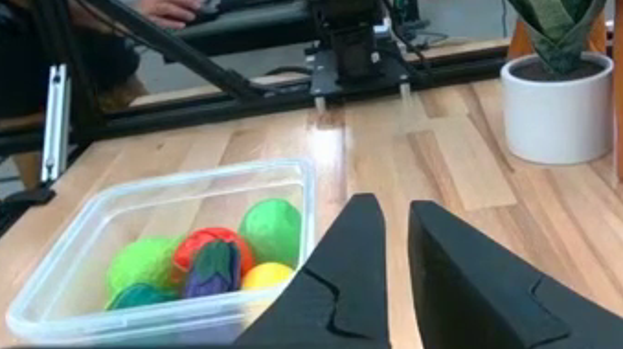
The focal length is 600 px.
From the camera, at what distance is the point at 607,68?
0.480 meters

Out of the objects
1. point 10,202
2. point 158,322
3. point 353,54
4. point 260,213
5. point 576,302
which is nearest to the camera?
point 576,302

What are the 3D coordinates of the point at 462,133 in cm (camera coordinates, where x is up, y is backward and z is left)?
(4.3, -60.7, -15.4)

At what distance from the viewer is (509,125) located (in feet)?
1.770

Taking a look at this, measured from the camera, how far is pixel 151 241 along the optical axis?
43.4 centimetres

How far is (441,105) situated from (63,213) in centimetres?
42.3

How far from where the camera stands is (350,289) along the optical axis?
73 millimetres

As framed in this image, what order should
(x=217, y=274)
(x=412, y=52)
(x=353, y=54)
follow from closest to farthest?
(x=217, y=274) → (x=353, y=54) → (x=412, y=52)

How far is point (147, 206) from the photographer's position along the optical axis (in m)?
0.463

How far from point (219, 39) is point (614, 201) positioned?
77.3 cm

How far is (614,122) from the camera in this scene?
1.640ft

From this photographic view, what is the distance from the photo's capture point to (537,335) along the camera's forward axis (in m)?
0.062

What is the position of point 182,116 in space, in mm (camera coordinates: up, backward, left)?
(77, -786, 168)

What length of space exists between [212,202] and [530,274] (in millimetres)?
398

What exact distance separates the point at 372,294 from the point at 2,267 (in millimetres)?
540

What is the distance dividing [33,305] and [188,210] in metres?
0.142

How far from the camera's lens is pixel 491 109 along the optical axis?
64.7 cm

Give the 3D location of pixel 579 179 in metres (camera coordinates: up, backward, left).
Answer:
(-0.004, -0.485, -0.220)

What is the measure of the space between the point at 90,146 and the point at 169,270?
0.440 m

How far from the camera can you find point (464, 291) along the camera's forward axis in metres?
0.075

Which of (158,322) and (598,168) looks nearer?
(158,322)

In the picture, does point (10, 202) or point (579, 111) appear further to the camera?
point (10, 202)

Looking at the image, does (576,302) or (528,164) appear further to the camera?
(528,164)
